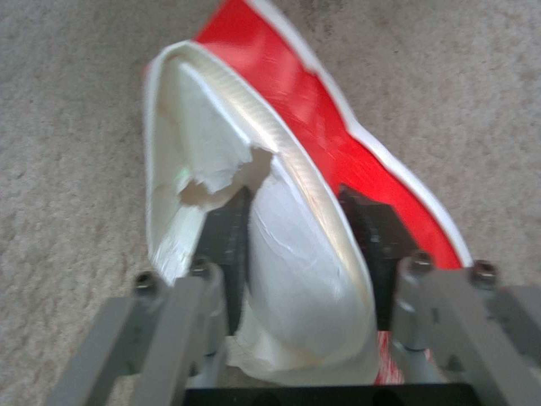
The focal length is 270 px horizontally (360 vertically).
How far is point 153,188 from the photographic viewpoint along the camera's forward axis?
0.435ft

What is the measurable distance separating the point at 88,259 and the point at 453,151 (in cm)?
20.4

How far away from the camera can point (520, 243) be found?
14.6 cm

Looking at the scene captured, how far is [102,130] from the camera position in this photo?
0.157 m

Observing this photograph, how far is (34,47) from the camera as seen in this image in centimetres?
16.5

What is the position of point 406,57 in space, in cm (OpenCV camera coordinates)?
(8.2, -6.6, 16.7)

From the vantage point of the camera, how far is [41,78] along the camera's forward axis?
162 millimetres

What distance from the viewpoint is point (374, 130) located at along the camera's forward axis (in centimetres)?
15.8

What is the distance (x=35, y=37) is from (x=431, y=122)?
23.9 centimetres

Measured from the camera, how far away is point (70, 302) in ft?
0.451

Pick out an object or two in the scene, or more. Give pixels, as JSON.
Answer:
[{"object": "red-and-white wrapper", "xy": [270, 186]}]

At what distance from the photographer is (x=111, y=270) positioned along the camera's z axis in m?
0.141

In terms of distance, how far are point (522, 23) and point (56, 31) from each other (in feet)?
0.949

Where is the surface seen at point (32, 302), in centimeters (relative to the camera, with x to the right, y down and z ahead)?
(-11.9, 3.8, 13.7)

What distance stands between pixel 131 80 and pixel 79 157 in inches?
1.74
